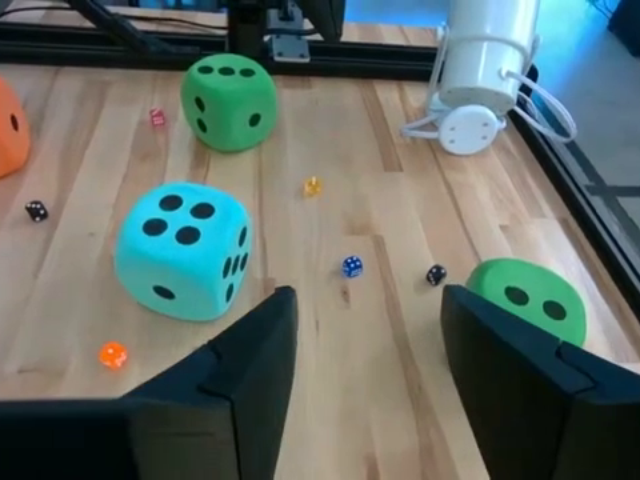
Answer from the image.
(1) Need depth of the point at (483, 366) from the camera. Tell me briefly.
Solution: Along the camera's viewing axis, the point at (483, 366) is 8.2 cm out.
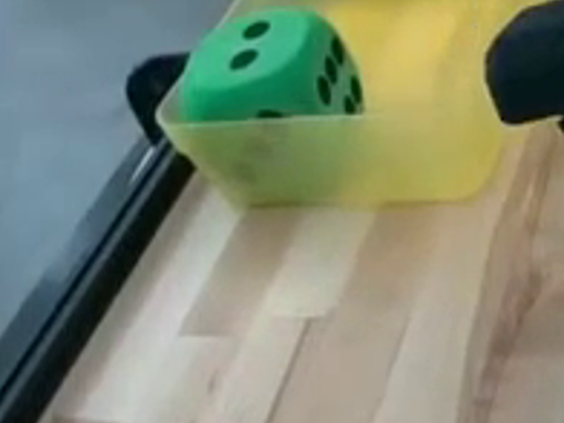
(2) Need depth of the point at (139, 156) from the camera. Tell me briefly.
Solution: Along the camera's viewing axis, the point at (139, 156) is 65.3 cm out.
